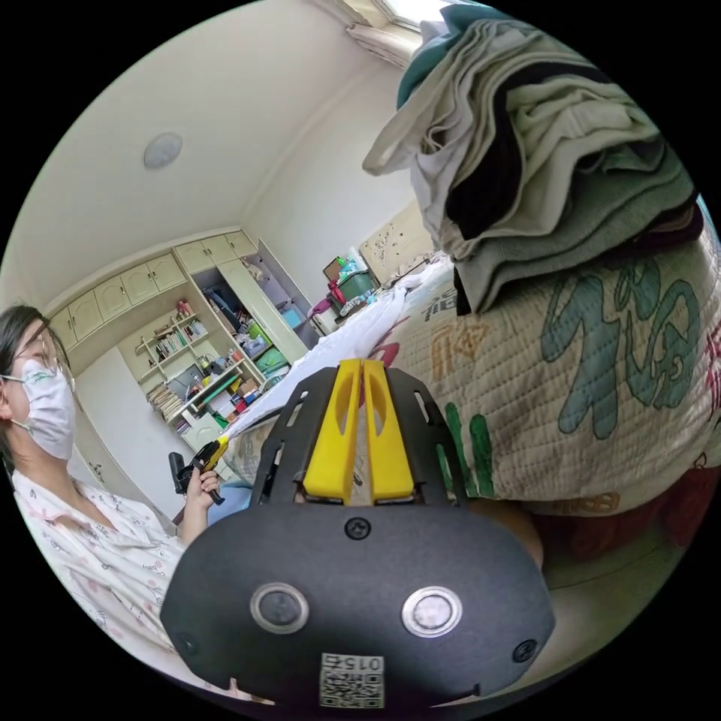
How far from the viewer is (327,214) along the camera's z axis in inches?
129.95

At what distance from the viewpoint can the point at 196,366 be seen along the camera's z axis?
341.9cm

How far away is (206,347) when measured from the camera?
3.767m

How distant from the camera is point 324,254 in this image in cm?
377.5

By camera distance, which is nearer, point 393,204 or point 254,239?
point 393,204

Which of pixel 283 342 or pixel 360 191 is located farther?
pixel 283 342

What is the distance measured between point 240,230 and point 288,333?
3008 millimetres

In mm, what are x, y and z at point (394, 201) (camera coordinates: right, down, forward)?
(586, -2623, 2745)

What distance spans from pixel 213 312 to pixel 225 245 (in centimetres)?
176.7

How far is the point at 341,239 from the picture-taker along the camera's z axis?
348.1cm

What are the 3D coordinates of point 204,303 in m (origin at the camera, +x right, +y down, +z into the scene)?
(-2.943, -1.196, 3.320)

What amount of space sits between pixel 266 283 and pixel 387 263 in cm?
292.0

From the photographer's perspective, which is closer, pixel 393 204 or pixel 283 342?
pixel 393 204

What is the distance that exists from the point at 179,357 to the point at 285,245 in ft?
10.538

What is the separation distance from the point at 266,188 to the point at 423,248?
11.870 feet

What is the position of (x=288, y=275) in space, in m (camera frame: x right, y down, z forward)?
(-1.567, -2.034, 4.323)

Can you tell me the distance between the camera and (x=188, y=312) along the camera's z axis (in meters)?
3.502

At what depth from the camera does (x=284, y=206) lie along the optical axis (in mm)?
3486

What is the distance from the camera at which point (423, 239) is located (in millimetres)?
2844

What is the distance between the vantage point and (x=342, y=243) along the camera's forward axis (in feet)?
11.542

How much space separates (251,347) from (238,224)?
10.612ft
